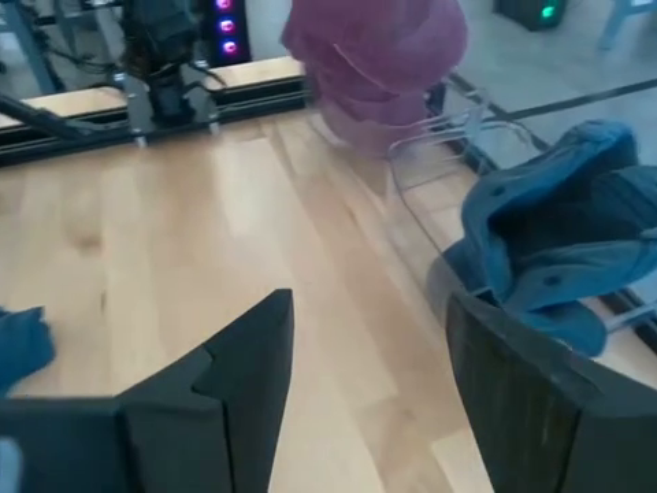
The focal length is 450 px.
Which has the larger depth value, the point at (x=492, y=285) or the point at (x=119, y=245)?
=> It's the point at (x=119, y=245).
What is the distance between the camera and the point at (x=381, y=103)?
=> The point at (x=381, y=103) sits about 563 mm away.
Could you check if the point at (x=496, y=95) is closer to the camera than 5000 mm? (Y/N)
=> Y
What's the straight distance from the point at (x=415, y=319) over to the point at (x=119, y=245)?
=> About 343 mm apart.
